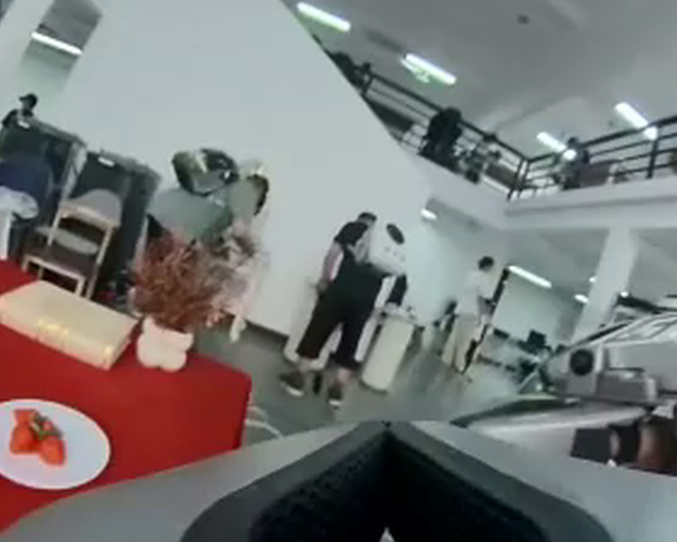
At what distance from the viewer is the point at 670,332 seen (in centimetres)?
16.5

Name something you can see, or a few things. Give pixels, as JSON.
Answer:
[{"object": "plate", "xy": [44, 441]}]

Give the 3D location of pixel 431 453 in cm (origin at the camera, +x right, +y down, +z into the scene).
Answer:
(2.3, 4.8, 8.9)

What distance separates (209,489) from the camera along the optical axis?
0.072 metres

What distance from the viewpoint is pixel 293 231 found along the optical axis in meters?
3.337

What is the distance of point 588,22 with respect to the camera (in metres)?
3.785

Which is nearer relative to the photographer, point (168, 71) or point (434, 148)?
point (168, 71)

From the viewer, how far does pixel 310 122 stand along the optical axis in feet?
10.736

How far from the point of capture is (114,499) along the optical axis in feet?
0.213

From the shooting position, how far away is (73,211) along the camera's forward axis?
2.018 meters

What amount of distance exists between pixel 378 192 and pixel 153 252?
298.6 centimetres

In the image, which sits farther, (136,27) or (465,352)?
(465,352)

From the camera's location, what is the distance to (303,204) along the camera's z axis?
131.14 inches

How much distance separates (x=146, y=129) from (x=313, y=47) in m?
1.756

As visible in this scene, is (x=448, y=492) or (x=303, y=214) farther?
(x=303, y=214)

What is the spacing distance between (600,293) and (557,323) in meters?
3.504

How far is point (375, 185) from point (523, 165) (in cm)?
304.5

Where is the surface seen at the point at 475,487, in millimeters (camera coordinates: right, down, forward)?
(29, 48, 71)
